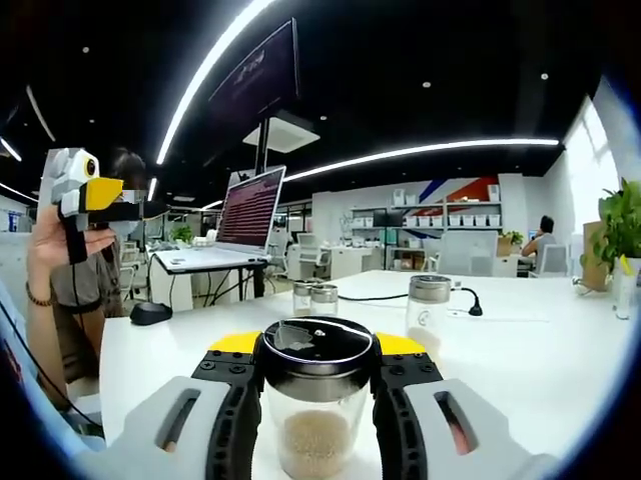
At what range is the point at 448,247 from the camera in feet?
4.46

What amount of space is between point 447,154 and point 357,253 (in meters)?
3.04

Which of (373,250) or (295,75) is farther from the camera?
(373,250)

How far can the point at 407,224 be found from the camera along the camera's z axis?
4973 millimetres

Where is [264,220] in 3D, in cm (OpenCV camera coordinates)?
(-13.9, -4.9, 53.5)

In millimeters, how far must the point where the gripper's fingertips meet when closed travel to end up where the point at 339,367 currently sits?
54

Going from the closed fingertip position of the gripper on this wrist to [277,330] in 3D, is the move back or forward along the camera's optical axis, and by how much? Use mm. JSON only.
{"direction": "back", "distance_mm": 28}

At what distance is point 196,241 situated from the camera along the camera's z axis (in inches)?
94.58

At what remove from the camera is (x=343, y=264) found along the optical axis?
3563 millimetres

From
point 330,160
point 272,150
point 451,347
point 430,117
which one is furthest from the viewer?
point 330,160

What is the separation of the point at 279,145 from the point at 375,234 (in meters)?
3.06

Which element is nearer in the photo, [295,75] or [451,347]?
[451,347]

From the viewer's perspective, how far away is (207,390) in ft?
0.16

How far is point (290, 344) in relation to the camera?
0.09 meters

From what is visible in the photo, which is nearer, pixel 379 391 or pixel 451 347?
pixel 379 391

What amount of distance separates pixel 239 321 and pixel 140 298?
2.32m

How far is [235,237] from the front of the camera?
62.1cm

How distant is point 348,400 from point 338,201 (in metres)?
5.74

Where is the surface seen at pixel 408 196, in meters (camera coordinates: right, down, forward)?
(2.320, -1.116, 5.049)

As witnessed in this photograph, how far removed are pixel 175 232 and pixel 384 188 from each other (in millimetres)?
4869

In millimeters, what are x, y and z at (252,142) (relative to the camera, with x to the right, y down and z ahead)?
(-1091, -1619, 3138)

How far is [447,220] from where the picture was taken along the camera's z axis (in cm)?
424.2

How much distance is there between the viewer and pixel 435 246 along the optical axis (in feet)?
9.88

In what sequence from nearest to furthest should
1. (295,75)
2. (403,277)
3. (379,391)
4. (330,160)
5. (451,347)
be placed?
1. (379,391)
2. (451,347)
3. (295,75)
4. (403,277)
5. (330,160)

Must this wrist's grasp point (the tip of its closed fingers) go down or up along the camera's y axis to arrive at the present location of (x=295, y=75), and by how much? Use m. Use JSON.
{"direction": "up", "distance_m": 0.446}

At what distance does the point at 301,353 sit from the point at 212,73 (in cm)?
267.1

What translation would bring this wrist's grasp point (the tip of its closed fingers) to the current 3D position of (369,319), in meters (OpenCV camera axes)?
(0.096, 0.115, 0.291)
